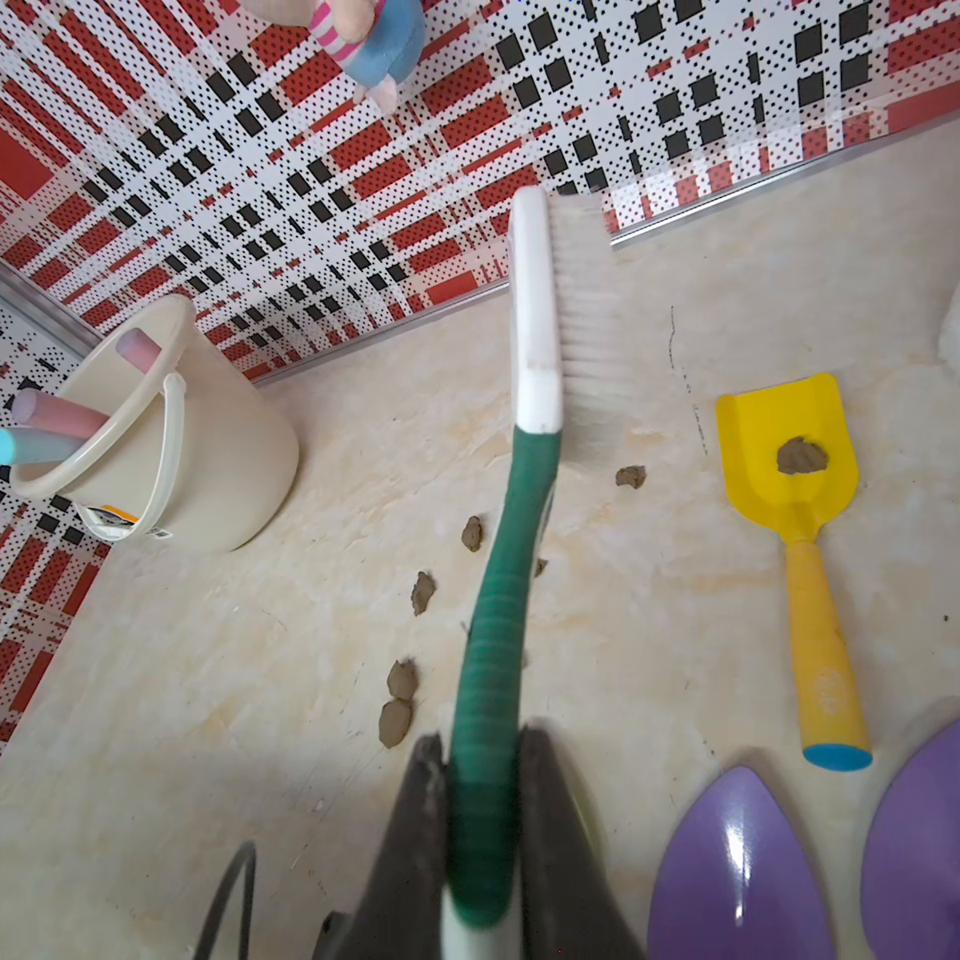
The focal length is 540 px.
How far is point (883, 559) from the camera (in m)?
0.280
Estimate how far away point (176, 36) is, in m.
0.478
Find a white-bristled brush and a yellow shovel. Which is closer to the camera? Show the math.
White-bristled brush: at (534, 317), depth: about 13.0 cm
Yellow shovel: at (785, 498), depth: about 31.6 cm
Compare the depths: 13.0 < 31.6
Closer: white-bristled brush
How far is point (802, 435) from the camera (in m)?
0.318
